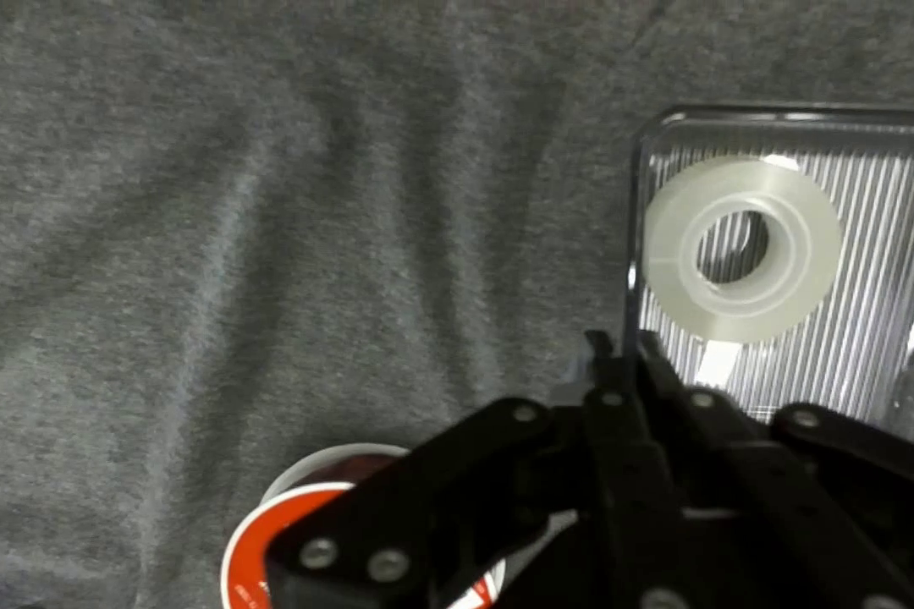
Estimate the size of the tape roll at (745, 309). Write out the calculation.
Physical size ≈ 6.2 cm
Opposite edges: (645, 246), (839, 253)
Apparent size = √((839 − 645)² + (253 − 246)²) = 194 px
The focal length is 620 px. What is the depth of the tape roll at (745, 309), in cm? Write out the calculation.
Depth = focal length × physical size ÷ apparent size = 620 × 6.2 ÷ 194 = 19.8 cm
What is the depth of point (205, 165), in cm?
20.0
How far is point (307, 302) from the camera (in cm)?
21.4
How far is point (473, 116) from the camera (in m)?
0.190
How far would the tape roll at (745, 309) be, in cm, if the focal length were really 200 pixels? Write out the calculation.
Depth = focal length × physical size ÷ apparent size = 200 × 6.2 ÷ 194 = 6.4 cm
